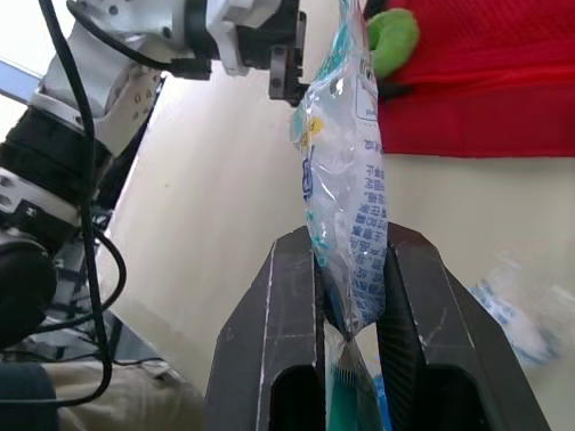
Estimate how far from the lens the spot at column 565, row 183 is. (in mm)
Around 182 mm
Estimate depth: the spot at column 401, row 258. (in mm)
Around 71 mm
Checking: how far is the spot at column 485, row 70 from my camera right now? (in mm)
Around 220 mm
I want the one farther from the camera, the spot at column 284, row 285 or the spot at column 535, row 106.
The spot at column 535, row 106
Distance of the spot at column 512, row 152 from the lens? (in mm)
Around 203 mm
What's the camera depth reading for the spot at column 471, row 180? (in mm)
Around 218 mm
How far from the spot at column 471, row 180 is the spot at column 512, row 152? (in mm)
Around 23 mm
